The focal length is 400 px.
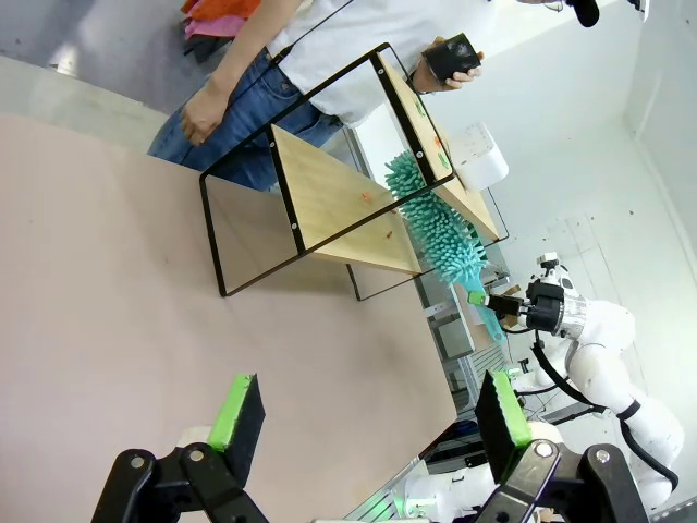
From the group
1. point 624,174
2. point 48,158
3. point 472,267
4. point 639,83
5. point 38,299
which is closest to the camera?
point 38,299

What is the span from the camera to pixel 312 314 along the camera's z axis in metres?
0.719

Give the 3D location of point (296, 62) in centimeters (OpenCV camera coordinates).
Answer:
(-9.7, -38.3, 66.6)

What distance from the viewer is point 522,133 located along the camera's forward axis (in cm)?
310.2

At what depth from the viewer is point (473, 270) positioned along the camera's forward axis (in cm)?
72.5

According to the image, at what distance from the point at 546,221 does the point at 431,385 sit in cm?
313.4

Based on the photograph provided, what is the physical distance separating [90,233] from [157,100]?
1359 millimetres

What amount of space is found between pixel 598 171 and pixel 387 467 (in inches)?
146.57

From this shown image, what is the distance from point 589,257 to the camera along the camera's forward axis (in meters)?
3.291

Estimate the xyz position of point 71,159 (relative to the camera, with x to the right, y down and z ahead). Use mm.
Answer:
(-348, -135, 397)

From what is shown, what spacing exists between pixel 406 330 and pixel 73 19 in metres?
1.795

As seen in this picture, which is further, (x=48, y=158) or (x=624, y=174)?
(x=624, y=174)

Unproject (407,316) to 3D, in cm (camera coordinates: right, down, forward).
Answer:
(16.6, 13.7, 108.7)

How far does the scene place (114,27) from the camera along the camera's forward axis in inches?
52.45

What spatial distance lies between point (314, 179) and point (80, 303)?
1.182 feet

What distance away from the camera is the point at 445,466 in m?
2.006

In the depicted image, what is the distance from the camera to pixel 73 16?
1123 mm

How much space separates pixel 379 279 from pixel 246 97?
0.557m

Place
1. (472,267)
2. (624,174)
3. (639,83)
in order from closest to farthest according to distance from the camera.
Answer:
(472,267) < (639,83) < (624,174)

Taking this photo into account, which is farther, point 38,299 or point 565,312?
point 565,312

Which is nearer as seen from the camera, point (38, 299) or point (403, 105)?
point (38, 299)

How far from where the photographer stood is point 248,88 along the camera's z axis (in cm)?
70.3

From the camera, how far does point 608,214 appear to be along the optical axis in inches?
125.82
